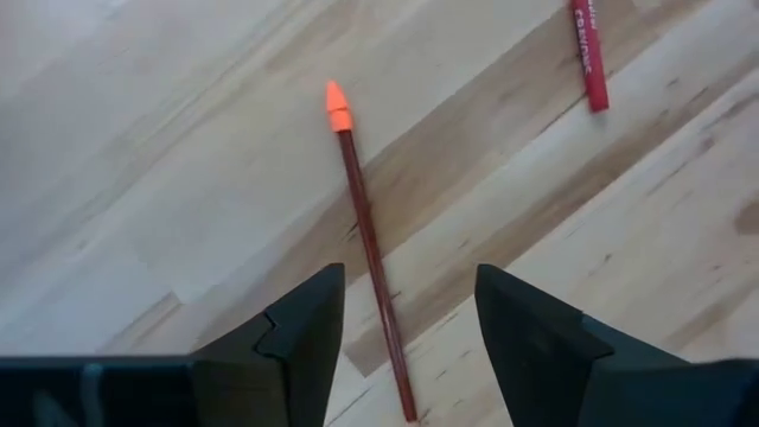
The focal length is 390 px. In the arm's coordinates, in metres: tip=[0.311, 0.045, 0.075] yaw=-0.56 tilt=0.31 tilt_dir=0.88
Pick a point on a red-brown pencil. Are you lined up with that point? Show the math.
Red-brown pencil: pixel (370, 256)
Where the gripper would land: (395, 246)
Offset right in the picture ≈ -0.013 m
Offset up in the picture ≈ -0.004 m
Picture right, in the arm's axes = (cos(yaw), sin(yaw)) = (cos(-0.56), sin(-0.56)) = (0.847, -0.531)
Picture up, in the arm's axes = (-sin(yaw), cos(yaw)) = (0.531, 0.847)
Move = offset right × picture right + offset up × picture up = -0.013 × (0.847, -0.531) + (-0.004) × (0.531, 0.847) = (-0.013, 0.004) m
New position = tip + move = (0.311, 0.045) + (-0.013, 0.004) = (0.298, 0.049) m
Length of the move = √((-0.013)² + 0.004²) = 0.014 m
Lined up (within 0.02 m)? 0.014 < 0.02, so yes
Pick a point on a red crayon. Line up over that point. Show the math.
Red crayon: pixel (590, 52)
Where the gripper would land: (395, 246)
Offset right in the picture ≈ 0.098 m
Offset up in the picture ≈ 0.098 m
Picture right, in the arm's axes = (cos(yaw), sin(yaw)) = (cos(-0.56), sin(-0.56)) = (0.847, -0.531)
Picture up, in the arm's axes = (-sin(yaw), cos(yaw)) = (0.531, 0.847)
Move = offset right × picture right + offset up × picture up = 0.098 × (0.847, -0.531) + 0.098 × (0.531, 0.847) = (0.135, 0.031) m
New position = tip + move = (0.311, 0.045) + (0.135, 0.031) = (0.446, 0.076) m
Length of the move = √(0.135² + 0.031²) = 0.139 m
Lined up to begin with (within 0.02 m)? 0.139 ≥ 0.02, so no
